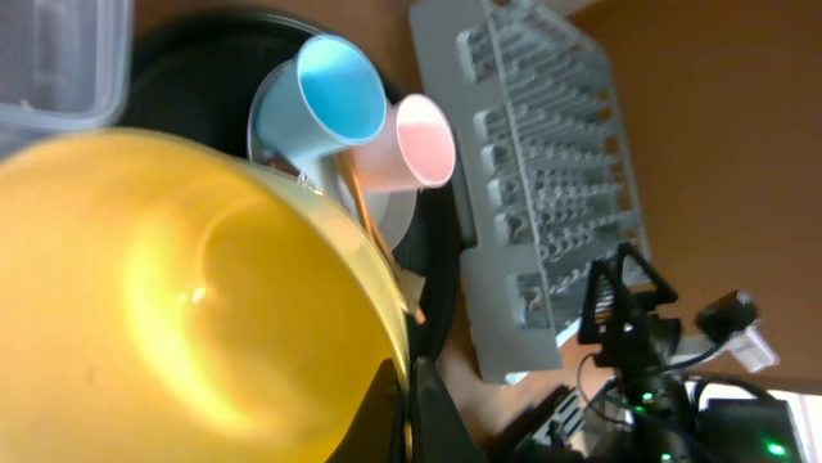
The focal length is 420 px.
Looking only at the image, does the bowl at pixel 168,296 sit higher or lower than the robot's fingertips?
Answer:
The bowl at pixel 168,296 is higher in the image.
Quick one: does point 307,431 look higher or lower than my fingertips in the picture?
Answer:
Point 307,431 is lower in the picture.
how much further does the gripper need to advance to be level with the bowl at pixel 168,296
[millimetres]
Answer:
The bowl at pixel 168,296 lies ahead of the gripper tips, along the gripper axis, by 37 mm.
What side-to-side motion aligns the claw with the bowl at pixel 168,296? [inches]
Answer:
The lateral move that lines the hand up with the bowl at pixel 168,296 is 3 in to the left.
